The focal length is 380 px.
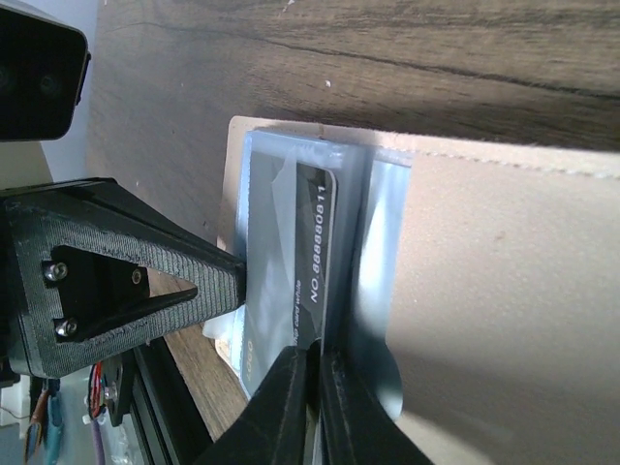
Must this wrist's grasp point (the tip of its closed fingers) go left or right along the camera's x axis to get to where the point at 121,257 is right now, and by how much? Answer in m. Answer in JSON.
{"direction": "left", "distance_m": 0.065}

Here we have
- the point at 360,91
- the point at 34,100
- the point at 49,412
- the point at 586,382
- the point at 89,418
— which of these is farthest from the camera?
the point at 49,412

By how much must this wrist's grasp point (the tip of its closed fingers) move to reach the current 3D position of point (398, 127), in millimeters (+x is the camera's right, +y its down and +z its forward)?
(22, -62, 2)

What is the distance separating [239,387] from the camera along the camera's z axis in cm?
16.2

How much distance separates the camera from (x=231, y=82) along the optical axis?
0.172 meters

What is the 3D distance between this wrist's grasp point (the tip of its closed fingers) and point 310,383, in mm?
12

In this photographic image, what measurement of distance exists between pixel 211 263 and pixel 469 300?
85mm

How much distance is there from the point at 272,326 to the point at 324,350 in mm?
26

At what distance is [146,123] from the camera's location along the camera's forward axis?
0.281 metres

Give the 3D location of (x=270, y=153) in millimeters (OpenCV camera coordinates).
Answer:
(-10, -22, 106)

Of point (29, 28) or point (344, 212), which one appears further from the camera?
point (29, 28)

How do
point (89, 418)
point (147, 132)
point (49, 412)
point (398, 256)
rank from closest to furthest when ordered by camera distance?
point (398, 256) → point (147, 132) → point (89, 418) → point (49, 412)

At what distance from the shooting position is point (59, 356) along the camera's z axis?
0.438ft

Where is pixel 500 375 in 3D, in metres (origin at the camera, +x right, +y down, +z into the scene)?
(0.034, 0.026, 0.067)

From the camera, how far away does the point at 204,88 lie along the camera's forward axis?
0.196 metres

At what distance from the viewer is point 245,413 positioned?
0.204 feet

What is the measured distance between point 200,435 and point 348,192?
19.8cm

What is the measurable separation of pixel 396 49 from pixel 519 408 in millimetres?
86

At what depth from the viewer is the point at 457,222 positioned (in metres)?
0.072

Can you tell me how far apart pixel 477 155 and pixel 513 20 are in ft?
0.100

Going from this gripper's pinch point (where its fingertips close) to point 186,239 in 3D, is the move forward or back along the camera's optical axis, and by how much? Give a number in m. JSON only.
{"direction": "forward", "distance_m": 0.040}

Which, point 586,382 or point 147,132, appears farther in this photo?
point 147,132

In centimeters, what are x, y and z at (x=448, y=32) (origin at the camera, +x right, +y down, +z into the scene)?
(3.2, -4.6, 8.6)

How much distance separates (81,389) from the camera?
0.503m

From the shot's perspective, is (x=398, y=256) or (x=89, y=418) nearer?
(x=398, y=256)

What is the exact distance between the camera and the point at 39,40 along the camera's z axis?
0.124 meters

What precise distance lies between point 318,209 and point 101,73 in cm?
45.5
